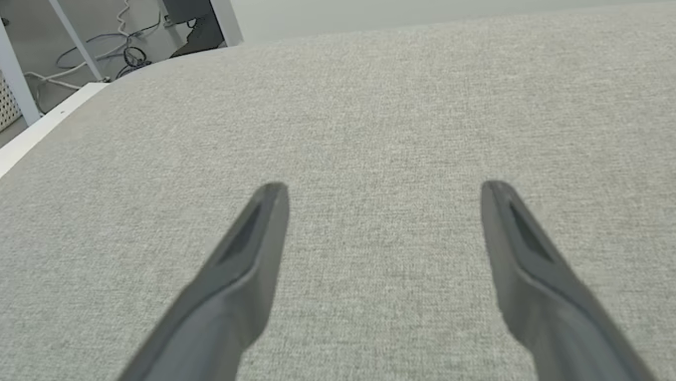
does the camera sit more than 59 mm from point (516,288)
Yes
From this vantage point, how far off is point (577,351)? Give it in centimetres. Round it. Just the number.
7
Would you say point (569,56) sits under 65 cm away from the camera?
Yes
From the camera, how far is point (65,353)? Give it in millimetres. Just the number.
217
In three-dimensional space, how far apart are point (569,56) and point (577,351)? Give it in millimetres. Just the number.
278
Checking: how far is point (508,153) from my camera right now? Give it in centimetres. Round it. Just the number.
24
